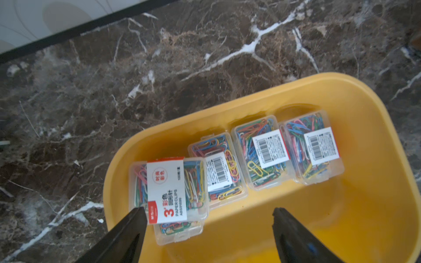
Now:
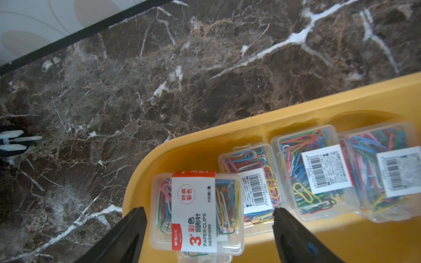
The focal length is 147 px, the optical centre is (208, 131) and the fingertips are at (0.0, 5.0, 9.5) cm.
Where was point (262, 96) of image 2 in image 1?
[224, 96]
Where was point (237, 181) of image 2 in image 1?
[202, 162]
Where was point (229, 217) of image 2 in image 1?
[197, 192]
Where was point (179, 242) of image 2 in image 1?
[155, 216]
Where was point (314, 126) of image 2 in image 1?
[262, 117]
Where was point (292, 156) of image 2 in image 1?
[246, 141]
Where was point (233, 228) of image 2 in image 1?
[202, 201]
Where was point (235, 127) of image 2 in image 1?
[197, 116]
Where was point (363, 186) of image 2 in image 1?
[297, 159]
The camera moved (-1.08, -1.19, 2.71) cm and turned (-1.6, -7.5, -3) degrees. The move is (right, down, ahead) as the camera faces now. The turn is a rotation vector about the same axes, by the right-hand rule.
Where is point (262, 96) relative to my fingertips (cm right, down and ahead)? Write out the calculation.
In image 1: (224, 96)
Lens distortion: small
Corrected for the turn = (224, 96) rotated by (1.6, 7.5, 3) degrees = (246, 92)
Shift in x = 246 - 262 = -16 px
Pixels from centre = 246 - 208 = 38 px
Depth = (focal length · move right - pixels from centre · move ahead) / shift = (147 · (-1.08) - 38 · 2.71) / (-16) = (-158.76 - 102.98) / (-16) = -261.74 / (-16) = 16.4 cm
Right of the camera ≈ 6.0 cm
Down from the camera ≈ -3.6 cm
From the fingertips = (right, down, depth) - fingertips = (6.0, -3.6, 16.4) - (0.0, 5.0, 9.5) = (6.0, -8.6, 6.9) cm
Between the fingers? no
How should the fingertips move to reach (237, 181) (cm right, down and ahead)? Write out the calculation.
In image 1: (202, 162)
Lens distortion: small
Corrected for the turn = (202, 162) rotated by (1.6, 7.5, 3) degrees = (220, 158)
Shift in y = 158 - 181 = -23 px
Pixels from centre = 158 - 131 = 27 px
Depth = (focal length · move down - pixels from centre · move ahead) / shift = (147 · (-1.19) - 27 · 2.71) / (-23) = (-174.93 - 73.17) / (-23) = -248.1 / (-23) = 10.8 cm
Right of the camera ≈ 2.2 cm
Down from the camera ≈ 3.4 cm
From the fingertips = (right, down, depth) - fingertips = (2.2, 3.4, 10.8) - (0.0, 5.0, 9.5) = (2.2, -1.6, 1.3) cm
Between the fingers? no
